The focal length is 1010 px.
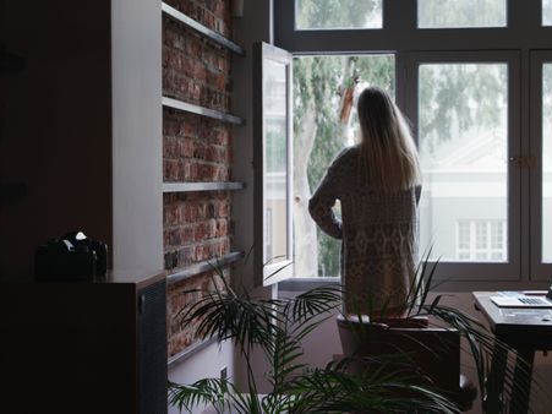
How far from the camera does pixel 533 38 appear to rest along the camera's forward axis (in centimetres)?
589

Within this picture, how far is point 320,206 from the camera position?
474cm

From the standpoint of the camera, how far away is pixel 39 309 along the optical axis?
2640mm

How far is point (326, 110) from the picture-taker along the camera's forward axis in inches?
242

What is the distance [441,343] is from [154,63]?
147 cm

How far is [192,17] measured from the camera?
4.87m

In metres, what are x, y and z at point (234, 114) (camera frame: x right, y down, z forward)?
(-0.23, -0.52, 5.74)

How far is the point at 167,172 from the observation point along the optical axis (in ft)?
14.4

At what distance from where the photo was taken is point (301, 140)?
6.18 metres

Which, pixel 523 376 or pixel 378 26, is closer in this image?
pixel 523 376

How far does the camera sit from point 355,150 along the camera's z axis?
4648mm

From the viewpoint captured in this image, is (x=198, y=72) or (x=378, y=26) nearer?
(x=198, y=72)

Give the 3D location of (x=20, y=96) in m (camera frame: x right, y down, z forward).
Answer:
(-0.81, -0.35, 3.23)

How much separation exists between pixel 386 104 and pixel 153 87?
4.49ft

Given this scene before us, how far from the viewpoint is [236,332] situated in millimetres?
3063

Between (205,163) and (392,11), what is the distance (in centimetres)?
168

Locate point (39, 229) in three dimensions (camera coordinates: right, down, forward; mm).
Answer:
(-739, 71, 3207)

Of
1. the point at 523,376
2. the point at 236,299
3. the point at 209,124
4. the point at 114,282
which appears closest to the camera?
the point at 114,282

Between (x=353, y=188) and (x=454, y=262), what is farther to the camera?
(x=454, y=262)

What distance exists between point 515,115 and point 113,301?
3828 mm

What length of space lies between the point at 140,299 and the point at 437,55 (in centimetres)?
373

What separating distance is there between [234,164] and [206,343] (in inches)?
47.9

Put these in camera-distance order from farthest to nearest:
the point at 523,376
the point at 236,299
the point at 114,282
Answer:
the point at 523,376 → the point at 236,299 → the point at 114,282
